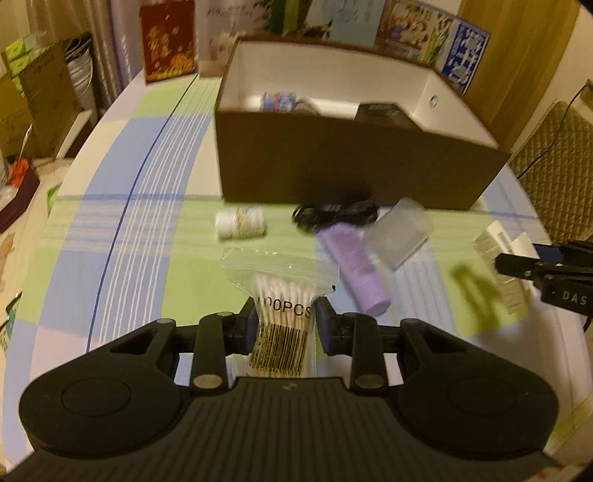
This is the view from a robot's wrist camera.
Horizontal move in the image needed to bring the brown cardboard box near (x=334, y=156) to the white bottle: left.
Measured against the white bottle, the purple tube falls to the right in the image.
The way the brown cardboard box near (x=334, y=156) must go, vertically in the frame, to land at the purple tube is down.
